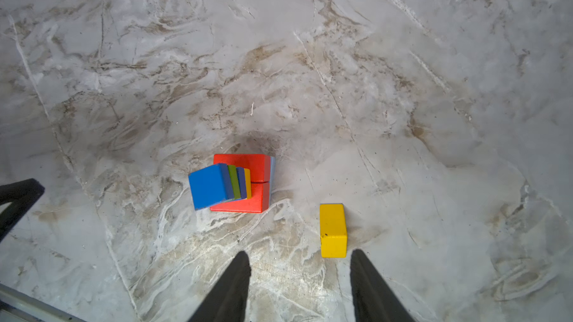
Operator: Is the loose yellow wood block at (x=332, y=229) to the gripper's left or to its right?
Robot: right
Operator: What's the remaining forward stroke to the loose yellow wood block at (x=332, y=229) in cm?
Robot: 11
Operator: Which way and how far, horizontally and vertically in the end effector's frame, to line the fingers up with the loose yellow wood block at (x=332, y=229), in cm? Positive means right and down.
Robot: 4, 10
